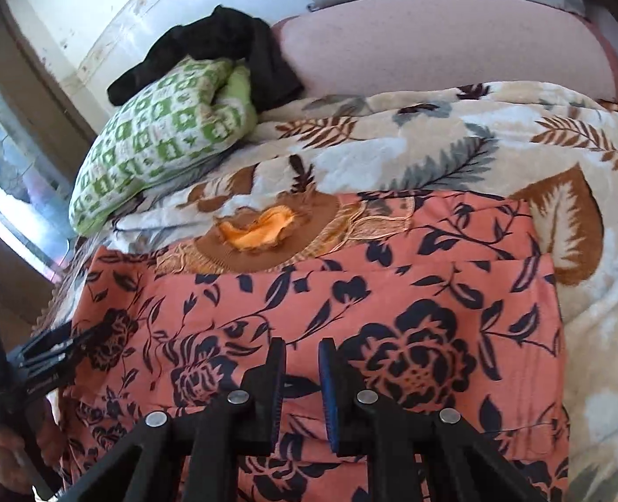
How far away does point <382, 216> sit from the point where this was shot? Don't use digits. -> twenty-three centimetres
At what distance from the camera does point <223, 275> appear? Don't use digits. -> twenty-three centimetres
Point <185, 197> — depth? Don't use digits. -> thirty-eight centimetres
